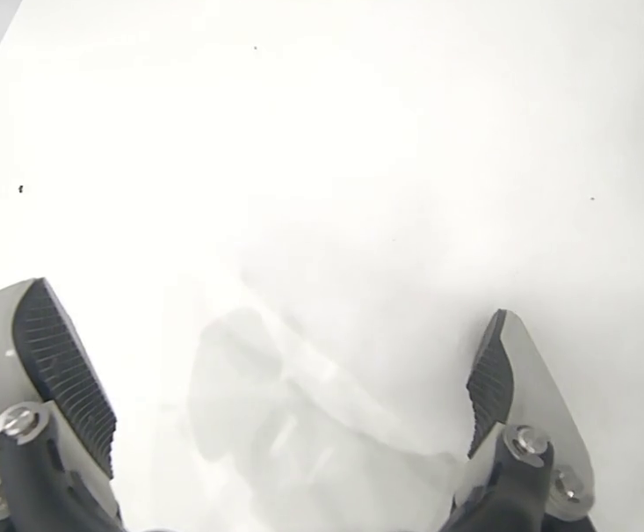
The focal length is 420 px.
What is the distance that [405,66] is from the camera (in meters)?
0.15

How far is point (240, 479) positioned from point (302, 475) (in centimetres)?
2.5

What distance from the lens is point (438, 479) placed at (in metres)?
0.12

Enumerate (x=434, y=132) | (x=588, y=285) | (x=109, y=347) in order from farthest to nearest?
(x=109, y=347) → (x=434, y=132) → (x=588, y=285)

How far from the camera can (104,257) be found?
0.19 meters

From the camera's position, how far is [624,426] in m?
0.11

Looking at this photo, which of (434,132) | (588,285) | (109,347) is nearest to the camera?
(588,285)

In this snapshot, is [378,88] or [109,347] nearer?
[378,88]

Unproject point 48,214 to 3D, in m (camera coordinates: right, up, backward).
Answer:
(-0.140, 0.027, -0.204)

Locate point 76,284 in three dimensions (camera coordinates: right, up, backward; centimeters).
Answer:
(-11.6, -0.8, -18.9)

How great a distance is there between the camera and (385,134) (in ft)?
0.49

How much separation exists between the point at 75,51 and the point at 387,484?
10.13 inches

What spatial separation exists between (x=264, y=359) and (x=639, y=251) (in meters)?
0.12

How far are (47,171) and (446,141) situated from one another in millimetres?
198

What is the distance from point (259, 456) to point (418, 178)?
4.34 inches

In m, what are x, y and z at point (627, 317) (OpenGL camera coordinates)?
(0.082, -0.014, -0.115)

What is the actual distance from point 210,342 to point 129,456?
62 mm

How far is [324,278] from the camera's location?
147mm

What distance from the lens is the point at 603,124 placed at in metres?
0.12

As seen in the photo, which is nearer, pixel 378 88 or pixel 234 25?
pixel 378 88

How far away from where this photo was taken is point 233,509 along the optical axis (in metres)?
0.14

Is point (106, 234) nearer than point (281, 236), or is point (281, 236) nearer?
point (281, 236)

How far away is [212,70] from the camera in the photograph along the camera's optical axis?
0.598 ft
